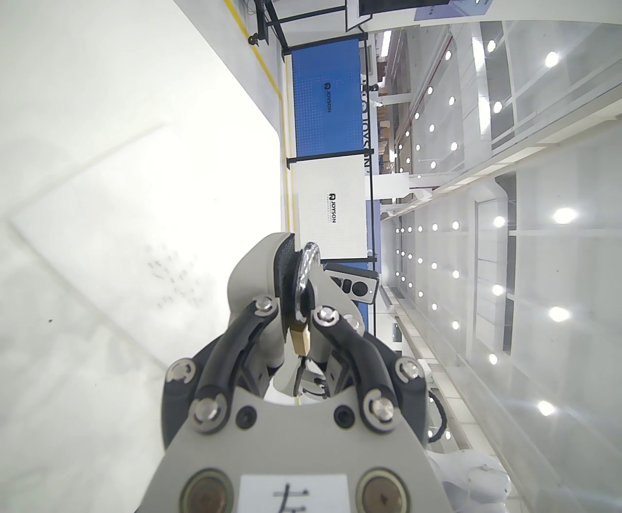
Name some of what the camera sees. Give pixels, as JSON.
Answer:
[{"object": "silver shackle", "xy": [308, 265]}]

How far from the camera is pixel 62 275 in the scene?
0.167m

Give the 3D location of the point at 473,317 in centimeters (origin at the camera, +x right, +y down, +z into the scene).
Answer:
(481.5, 173.8, 637.3)

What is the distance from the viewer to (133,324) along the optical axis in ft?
0.754

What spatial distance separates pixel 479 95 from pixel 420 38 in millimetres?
3067

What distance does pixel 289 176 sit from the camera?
10.147ft

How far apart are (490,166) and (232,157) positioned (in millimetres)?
7324

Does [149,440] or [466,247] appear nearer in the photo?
[149,440]

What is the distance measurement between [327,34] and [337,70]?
403 mm

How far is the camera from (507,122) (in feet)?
16.855

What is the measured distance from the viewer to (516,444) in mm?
5173

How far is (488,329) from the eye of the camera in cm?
596.9

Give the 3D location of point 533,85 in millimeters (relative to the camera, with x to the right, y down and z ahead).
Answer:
(4879, -3591, 4359)

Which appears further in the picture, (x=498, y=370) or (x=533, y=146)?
(x=498, y=370)

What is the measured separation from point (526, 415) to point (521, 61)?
8068 mm

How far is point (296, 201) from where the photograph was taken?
312.3cm

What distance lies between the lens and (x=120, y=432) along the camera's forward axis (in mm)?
214

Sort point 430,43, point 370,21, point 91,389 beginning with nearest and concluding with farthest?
point 91,389 < point 370,21 < point 430,43
